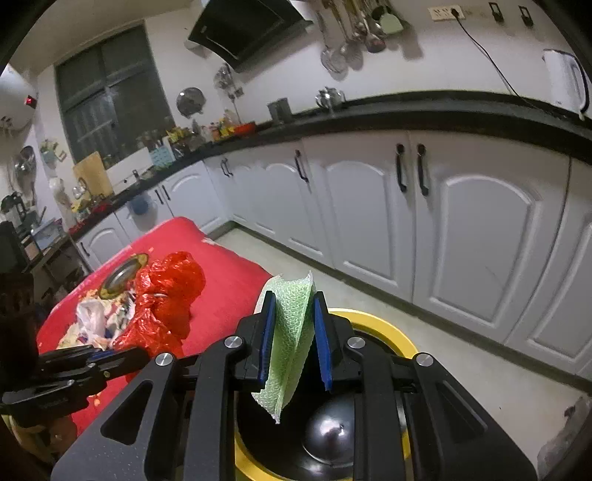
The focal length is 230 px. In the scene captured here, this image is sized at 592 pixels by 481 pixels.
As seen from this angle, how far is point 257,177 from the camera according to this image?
111.8cm

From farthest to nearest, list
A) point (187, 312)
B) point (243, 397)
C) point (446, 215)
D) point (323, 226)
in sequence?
point (323, 226)
point (446, 215)
point (243, 397)
point (187, 312)

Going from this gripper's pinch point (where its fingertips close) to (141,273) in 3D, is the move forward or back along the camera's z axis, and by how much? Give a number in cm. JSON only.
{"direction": "forward", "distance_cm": 4.1}

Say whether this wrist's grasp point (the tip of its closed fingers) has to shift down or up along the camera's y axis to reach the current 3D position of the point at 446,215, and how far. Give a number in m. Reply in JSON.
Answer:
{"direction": "up", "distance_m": 0.101}

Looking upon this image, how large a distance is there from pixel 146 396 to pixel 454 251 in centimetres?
64.0

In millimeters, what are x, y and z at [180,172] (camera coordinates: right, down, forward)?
(-889, -548, 1550)

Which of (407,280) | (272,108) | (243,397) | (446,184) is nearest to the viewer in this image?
(243,397)

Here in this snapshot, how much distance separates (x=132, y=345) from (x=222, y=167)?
142.5 cm

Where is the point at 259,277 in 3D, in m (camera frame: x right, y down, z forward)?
(-0.057, 0.058, 0.374)

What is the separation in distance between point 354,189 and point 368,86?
2.273 ft

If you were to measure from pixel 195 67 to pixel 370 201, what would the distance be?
94.10 inches

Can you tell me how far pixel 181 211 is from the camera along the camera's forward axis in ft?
5.350

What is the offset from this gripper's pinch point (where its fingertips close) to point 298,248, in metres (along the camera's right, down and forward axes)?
(0.022, -0.006, 1.067)

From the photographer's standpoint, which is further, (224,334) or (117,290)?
(117,290)

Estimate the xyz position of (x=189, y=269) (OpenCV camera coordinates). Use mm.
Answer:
(-93, 24, 185)

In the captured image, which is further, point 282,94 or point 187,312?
point 282,94

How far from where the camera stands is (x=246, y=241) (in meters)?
1.696

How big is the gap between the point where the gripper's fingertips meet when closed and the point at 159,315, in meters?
0.115

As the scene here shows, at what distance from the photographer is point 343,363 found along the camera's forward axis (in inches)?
2.76

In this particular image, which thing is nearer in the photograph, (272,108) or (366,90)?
(366,90)

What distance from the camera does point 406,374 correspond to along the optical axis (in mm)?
62

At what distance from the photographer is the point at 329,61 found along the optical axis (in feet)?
3.011

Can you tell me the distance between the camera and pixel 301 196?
91.2cm

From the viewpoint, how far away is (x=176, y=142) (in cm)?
183.4

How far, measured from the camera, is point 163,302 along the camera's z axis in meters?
0.161

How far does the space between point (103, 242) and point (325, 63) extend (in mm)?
1921

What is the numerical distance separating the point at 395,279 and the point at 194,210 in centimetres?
155.0
